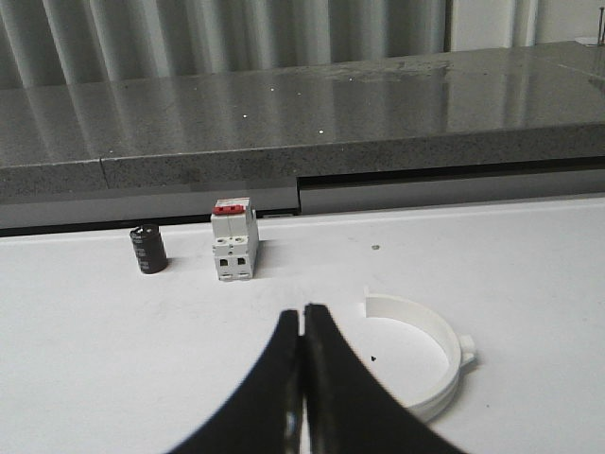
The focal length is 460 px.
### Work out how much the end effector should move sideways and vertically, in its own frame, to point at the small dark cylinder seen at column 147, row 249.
Shift 16.3 centimetres to the left and 13.2 centimetres down.

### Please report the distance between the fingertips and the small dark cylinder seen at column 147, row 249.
I'd put it at 40.3 centimetres.

